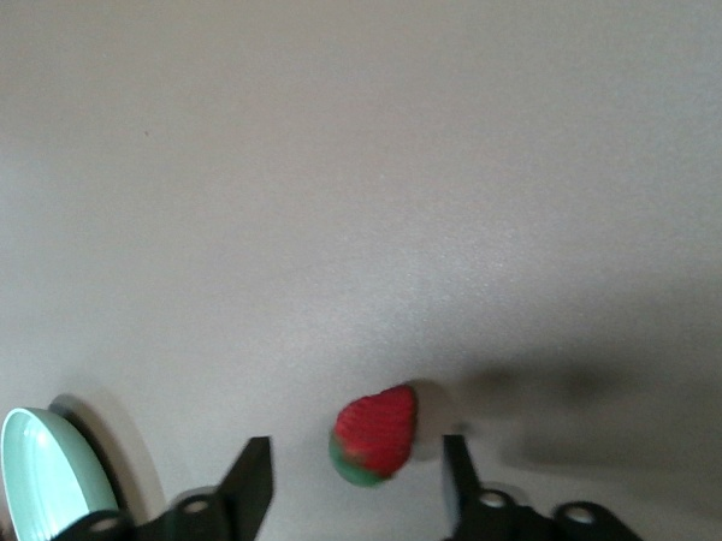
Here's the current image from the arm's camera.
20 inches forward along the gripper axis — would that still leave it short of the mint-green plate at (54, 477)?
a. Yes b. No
b
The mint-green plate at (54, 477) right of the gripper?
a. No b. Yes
a
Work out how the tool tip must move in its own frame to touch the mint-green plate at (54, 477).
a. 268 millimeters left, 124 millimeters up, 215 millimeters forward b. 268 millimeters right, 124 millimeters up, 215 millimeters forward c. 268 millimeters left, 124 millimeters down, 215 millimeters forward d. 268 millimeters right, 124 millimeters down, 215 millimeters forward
c
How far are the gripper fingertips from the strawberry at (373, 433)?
17 millimeters
